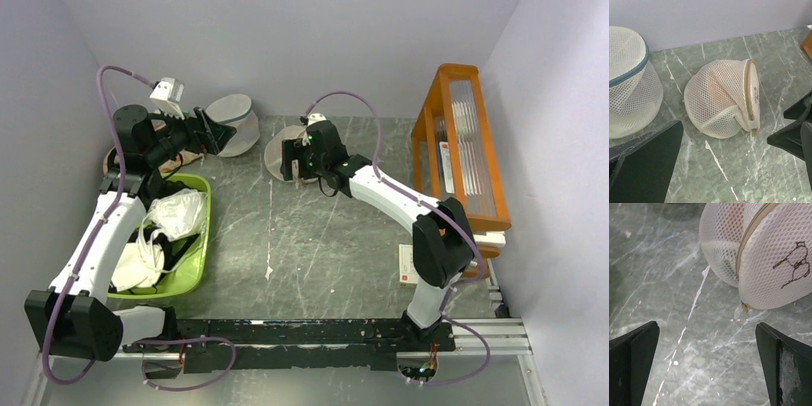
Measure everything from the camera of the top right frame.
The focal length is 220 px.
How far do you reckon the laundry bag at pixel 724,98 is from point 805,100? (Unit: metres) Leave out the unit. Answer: 0.160
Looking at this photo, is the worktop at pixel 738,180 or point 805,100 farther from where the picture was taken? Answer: worktop at pixel 738,180
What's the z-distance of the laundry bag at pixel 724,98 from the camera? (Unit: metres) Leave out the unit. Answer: 0.446
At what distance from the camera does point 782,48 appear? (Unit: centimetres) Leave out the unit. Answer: 72.4
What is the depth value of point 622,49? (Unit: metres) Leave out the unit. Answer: 0.422
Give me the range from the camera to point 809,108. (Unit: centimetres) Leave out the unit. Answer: 25.2
